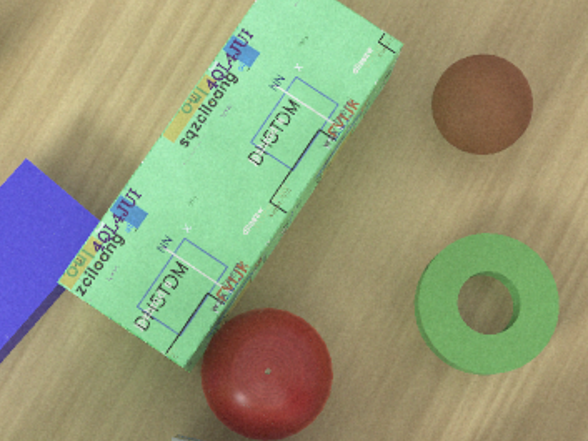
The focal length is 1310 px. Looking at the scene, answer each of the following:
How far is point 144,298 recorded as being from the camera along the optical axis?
60.0 centimetres

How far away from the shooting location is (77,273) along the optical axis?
601mm

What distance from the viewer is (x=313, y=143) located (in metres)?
0.614

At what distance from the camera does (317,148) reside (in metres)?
0.613

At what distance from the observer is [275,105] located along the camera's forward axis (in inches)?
24.25

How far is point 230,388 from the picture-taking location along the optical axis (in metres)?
0.610

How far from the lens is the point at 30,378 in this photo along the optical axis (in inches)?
26.02

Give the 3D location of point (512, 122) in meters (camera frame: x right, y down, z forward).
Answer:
(0.107, -0.048, 0.644)

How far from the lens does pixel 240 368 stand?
60.8cm

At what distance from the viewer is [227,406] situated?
24.14 inches

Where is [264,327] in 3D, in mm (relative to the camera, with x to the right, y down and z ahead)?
(-14, 50, 616)
